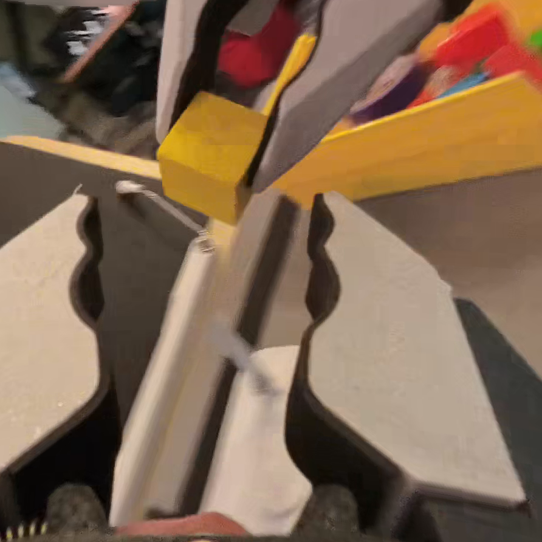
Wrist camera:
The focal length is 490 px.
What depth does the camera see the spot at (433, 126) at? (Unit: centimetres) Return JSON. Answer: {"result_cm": 38.5}
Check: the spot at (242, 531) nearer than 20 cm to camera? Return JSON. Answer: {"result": false}
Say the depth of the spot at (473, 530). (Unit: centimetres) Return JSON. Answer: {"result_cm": 6.3}
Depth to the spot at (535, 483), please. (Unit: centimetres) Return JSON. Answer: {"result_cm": 6.8}
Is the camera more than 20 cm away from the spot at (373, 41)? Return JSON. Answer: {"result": false}
